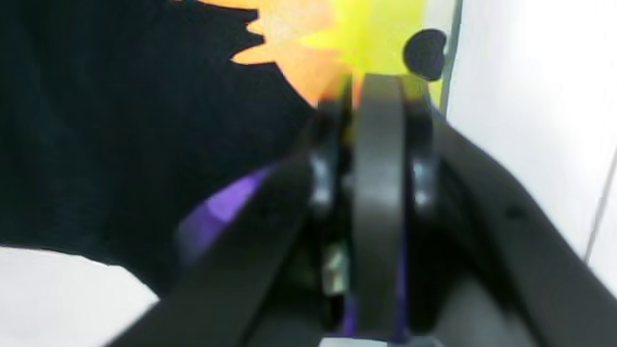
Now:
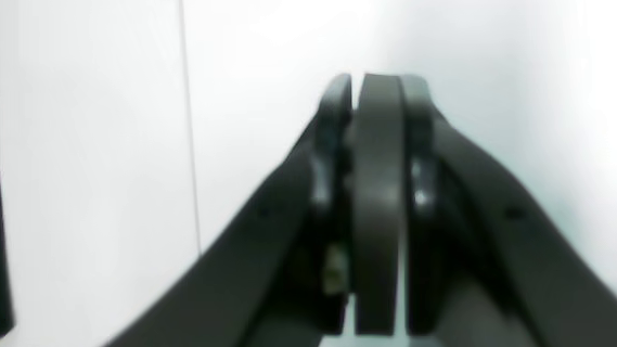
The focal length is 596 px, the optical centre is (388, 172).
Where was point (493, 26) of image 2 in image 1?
out of view
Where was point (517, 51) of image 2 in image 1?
out of view
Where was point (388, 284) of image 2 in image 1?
on the gripper
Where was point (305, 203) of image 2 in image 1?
on the gripper
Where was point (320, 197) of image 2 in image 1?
on the gripper
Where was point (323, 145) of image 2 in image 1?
on the gripper
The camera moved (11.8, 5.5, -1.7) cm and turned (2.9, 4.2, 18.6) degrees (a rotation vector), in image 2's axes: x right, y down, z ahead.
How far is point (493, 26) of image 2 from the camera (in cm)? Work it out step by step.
In image 1: out of view, so can't triangulate
Estimated depth ~ 17.8 cm
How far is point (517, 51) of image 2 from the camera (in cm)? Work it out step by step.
In image 1: out of view, so can't triangulate
Estimated depth ~ 17.7 cm
